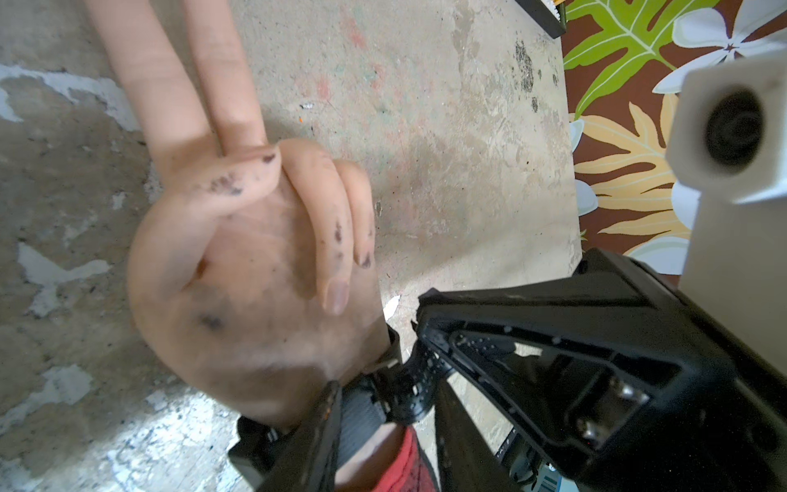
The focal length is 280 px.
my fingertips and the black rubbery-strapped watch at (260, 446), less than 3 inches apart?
yes
